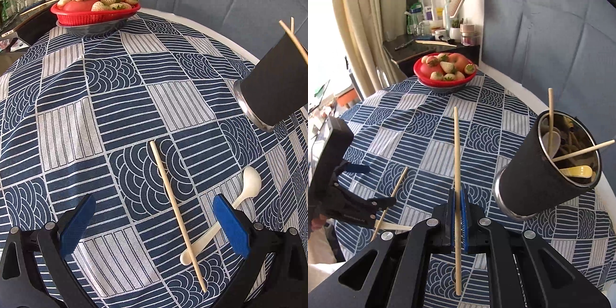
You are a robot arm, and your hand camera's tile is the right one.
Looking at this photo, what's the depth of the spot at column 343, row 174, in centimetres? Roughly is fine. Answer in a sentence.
The distance between the lens and the spot at column 343, row 174 is 26 cm.
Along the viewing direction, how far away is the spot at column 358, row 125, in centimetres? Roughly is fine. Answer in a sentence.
Relative to the camera, the spot at column 358, row 125 sits at a depth of 34 cm.
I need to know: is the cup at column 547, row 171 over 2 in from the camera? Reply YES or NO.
YES
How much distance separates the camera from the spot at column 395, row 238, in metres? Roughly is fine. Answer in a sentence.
The camera is separated from the spot at column 395, row 238 by 0.06 m.
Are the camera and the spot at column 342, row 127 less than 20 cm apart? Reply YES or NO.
YES
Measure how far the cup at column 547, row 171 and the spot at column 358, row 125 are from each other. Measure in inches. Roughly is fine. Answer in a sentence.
Between the cup at column 547, row 171 and the spot at column 358, row 125, the distance is 18 in.
